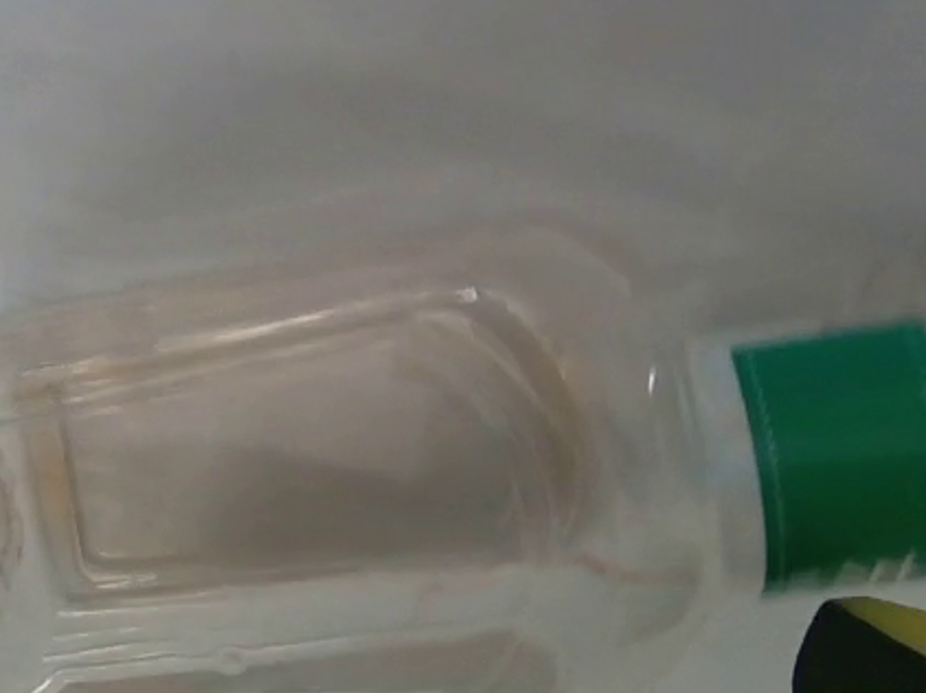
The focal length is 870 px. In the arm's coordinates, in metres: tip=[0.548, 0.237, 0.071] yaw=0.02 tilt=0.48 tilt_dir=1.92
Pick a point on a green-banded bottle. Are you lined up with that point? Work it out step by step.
Green-banded bottle: pixel (238, 525)
Going straight down, the gripper lands at: (425, 530)
Error right in the picture ~ -0.032 m
Error up in the picture ~ -0.001 m
Picture right, in the arm's axes = (cos(yaw), sin(yaw)) = (cos(0.02), sin(0.02)) = (1.000, 0.020)
Picture up, in the arm's axes = (-sin(yaw), cos(yaw)) = (-0.020, 1.000)
Move = error right * picture right + error up * picture up = -0.032 * (1.000, 0.020) + (-0.001) * (-0.020, 1.000) = (-0.032, -0.002) m
Goal = tip + move = (0.548, 0.237) + (-0.032, -0.002) = (0.516, 0.235) m
Distance to move = sqrt((-0.032)**2 + (-0.002)**2) = 0.032 m
Lined up (within 0.02 m)? 0.032 >= 0.02, so no
